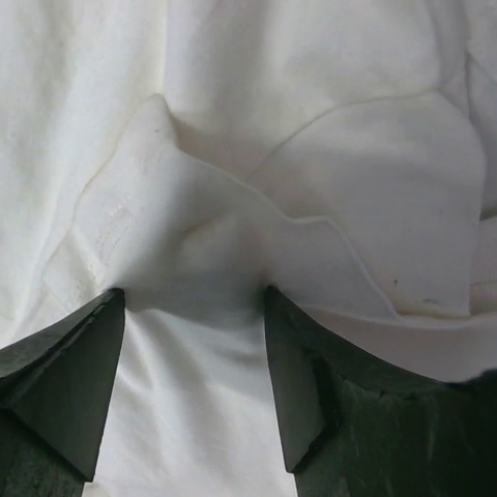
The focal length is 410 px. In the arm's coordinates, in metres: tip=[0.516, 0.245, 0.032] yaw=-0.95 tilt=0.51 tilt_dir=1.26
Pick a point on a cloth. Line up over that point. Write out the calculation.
Cloth: pixel (191, 154)
Spot straight below the gripper: (192, 297)
Error right in the image ≈ 0.001 m
Error up in the image ≈ 0.052 m
Image right, in the arm's axes = (cos(yaw), sin(yaw)) = (cos(-0.95), sin(-0.95)) = (0.582, -0.813)
Image up, in the arm's axes = (-sin(yaw), cos(yaw)) = (0.813, 0.582)
Move = error right × image right + error up × image up = 0.001 × (0.582, -0.813) + 0.052 × (0.813, 0.582) = (0.043, 0.029) m
Goal = tip + move = (0.516, 0.245) + (0.043, 0.029) = (0.559, 0.274) m
Distance to move = √(0.043² + 0.029²) = 0.052 m
Already lined up (within 0.02 m)? 0.052 ≥ 0.02, so no
